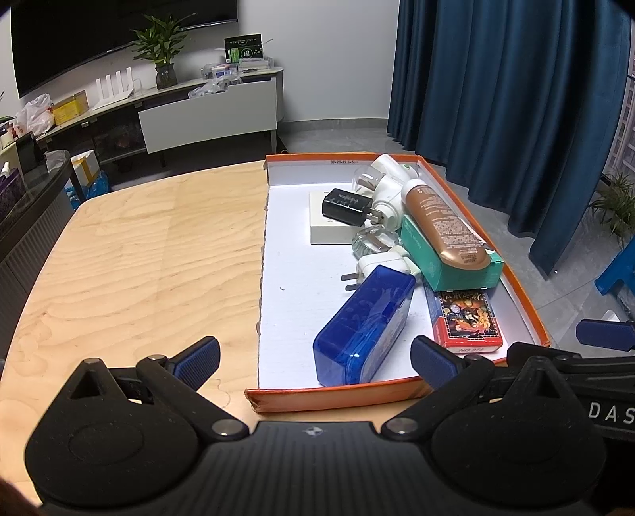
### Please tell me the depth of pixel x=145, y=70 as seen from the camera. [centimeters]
Approximately 110.8 centimeters.

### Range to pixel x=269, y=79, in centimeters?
Approximately 111.6 centimeters.

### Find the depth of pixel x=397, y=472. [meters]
Approximately 0.045 meters.

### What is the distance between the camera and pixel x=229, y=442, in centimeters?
Approximately 5.6 centimeters.

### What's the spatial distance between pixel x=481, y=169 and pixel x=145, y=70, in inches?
Approximately 68.0 inches.

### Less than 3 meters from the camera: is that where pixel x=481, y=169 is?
Yes.

